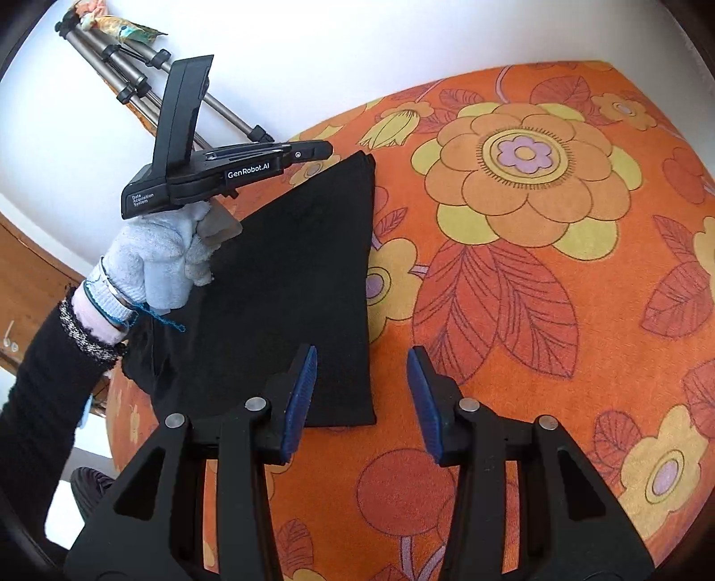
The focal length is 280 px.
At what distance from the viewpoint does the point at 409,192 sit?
0.188 m

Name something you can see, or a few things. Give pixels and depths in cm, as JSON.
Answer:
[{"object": "orange flowered table", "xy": [536, 313], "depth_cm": 10.8}]

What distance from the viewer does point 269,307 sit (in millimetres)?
203

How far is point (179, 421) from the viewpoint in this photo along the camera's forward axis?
0.206ft

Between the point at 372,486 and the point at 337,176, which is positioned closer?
the point at 372,486

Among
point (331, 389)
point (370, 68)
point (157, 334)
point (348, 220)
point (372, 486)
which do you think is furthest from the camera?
point (157, 334)

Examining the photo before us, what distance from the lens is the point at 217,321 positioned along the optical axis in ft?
0.760

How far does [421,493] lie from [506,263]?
0.119m

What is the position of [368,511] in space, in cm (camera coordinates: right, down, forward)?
(0.5, 11.2, 10.0)

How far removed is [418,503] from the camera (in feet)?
0.304

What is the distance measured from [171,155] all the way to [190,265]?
0.319ft

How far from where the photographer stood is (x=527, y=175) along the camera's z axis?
0.470 ft

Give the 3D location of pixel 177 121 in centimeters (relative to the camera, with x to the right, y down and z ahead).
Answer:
(-11.7, -10.4, 12.7)

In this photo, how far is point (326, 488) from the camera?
0.116 m

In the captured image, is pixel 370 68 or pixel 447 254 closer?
pixel 447 254

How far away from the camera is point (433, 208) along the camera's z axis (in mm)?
170

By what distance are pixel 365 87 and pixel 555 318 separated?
1.102 ft

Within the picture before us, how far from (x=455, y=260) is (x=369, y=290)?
0.176 ft
